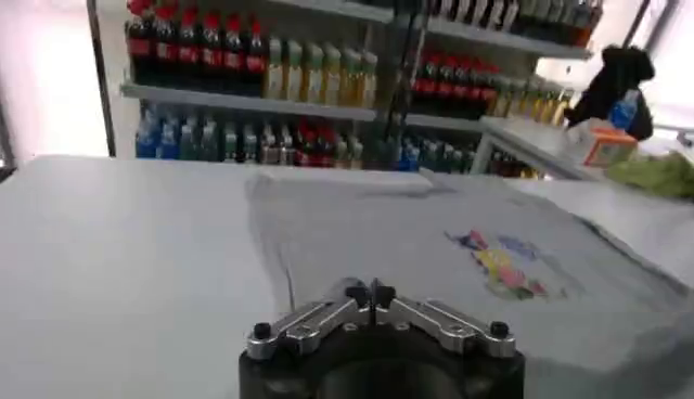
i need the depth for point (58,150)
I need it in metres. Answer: 1.74 m
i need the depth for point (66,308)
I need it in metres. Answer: 0.30 m
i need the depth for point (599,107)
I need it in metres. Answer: 1.38 m
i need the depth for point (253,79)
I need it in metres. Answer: 1.26 m
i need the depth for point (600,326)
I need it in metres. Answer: 0.40 m
